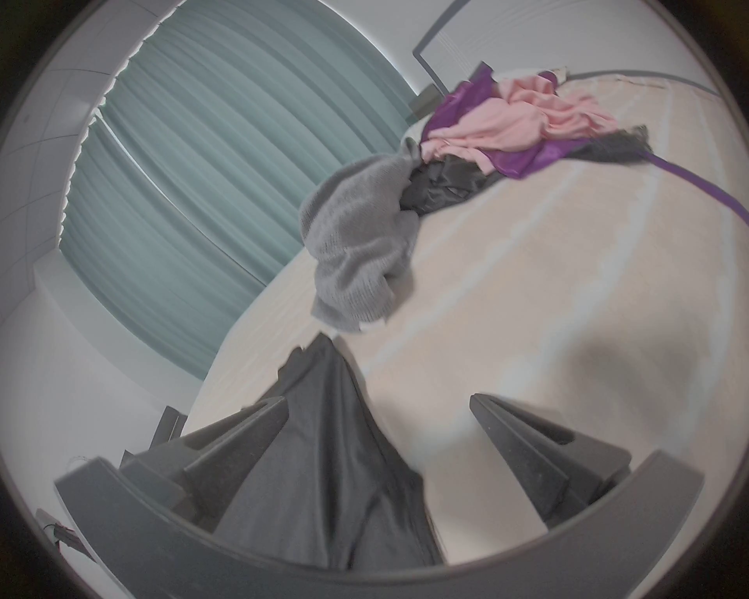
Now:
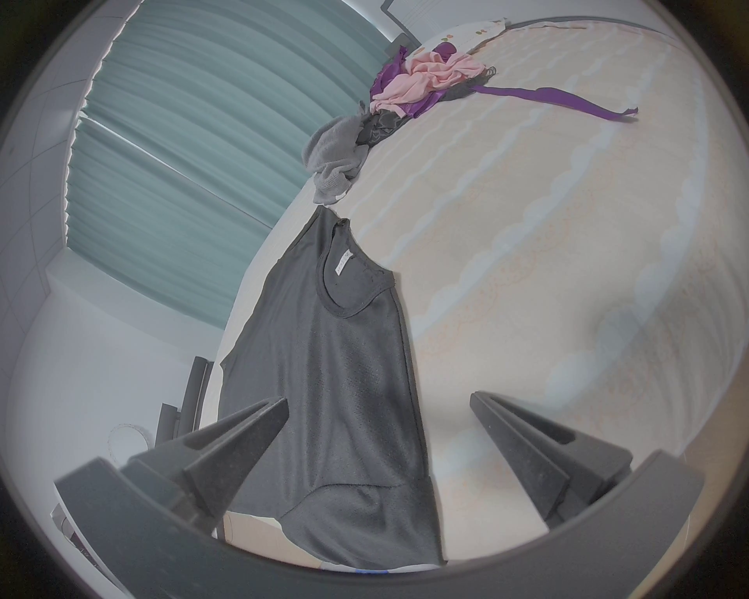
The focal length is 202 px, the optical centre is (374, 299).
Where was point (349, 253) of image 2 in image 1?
out of view
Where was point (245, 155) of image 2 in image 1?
[246, 199]
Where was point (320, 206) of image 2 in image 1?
[324, 339]
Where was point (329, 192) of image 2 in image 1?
[348, 315]
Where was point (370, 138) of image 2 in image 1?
[422, 201]
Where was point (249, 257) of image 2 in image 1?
[237, 311]
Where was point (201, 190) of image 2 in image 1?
[194, 229]
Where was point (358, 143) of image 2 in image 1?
[402, 207]
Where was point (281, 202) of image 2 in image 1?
[279, 258]
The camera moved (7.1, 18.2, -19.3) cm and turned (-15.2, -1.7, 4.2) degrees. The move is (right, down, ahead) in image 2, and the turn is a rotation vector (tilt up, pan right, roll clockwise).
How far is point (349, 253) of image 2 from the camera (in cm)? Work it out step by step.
Match in image 1: out of view, so can't triangulate
Depth by eye: about 23.5 cm
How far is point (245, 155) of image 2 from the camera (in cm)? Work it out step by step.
Match in image 1: (246, 199)
Lens distortion: too large to triangulate
Depth by eye: about 114.9 cm
